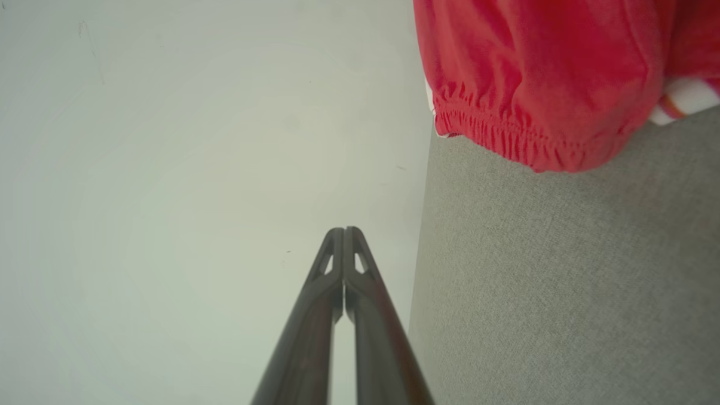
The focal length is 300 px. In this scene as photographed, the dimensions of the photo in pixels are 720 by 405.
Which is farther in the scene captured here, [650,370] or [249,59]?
[249,59]

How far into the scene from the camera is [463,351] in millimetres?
304

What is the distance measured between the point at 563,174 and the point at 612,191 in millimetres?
33

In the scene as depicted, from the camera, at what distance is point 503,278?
0.233 meters

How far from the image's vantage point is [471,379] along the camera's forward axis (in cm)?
28.3

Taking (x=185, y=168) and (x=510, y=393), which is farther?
(x=185, y=168)

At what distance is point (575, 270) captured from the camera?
163 mm

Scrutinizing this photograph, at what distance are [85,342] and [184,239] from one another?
1.288ft

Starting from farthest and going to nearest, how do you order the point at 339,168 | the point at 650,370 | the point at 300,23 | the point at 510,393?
the point at 339,168 > the point at 300,23 > the point at 510,393 > the point at 650,370

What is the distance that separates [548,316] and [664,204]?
9.7 cm

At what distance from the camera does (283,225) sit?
1.948ft

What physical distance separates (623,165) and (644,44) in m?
0.063

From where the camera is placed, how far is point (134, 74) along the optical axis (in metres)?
0.483

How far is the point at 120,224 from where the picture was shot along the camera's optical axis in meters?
0.570

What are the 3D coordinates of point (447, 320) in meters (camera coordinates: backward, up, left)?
(-0.354, -0.147, -0.109)

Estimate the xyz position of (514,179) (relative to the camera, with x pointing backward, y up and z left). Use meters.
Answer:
(-0.220, 0.017, -0.115)

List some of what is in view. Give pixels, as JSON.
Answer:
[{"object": "garment", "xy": [547, 69]}]

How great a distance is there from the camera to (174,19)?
0.462m
